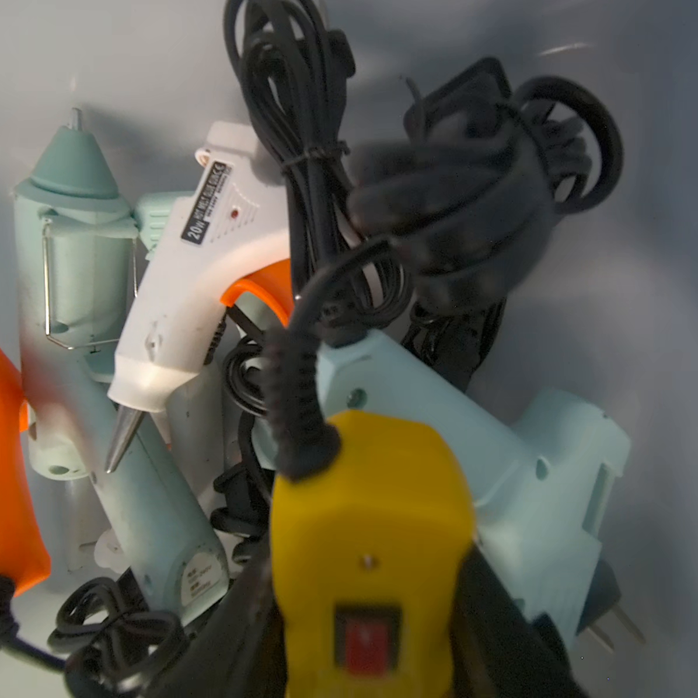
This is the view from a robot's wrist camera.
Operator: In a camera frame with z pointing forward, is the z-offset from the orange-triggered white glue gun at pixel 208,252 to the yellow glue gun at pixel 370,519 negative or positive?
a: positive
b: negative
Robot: b
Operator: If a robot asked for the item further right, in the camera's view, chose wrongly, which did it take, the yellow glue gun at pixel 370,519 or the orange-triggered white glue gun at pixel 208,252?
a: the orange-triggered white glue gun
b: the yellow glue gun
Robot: a
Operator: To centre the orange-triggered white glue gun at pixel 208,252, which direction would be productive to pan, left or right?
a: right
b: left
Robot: b
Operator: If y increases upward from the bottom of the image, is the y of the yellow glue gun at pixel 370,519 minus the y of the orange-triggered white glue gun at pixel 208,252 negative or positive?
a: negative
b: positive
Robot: a
